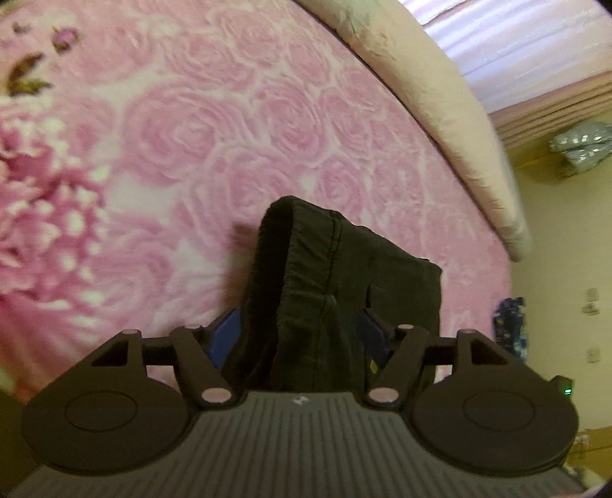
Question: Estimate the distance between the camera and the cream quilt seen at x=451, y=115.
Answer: That's 0.608m.

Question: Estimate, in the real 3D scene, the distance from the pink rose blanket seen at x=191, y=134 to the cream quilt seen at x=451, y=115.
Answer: My estimate is 0.646m.

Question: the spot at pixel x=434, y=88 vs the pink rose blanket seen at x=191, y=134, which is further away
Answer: I'd go with the spot at pixel x=434, y=88.

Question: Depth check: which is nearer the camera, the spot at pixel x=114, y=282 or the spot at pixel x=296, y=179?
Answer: The spot at pixel x=114, y=282 is closest.

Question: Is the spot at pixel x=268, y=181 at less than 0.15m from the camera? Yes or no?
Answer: no

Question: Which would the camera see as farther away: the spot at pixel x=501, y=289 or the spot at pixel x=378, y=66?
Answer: Farther: the spot at pixel x=501, y=289

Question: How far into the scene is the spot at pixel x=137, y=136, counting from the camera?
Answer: Its depth is about 0.218m.

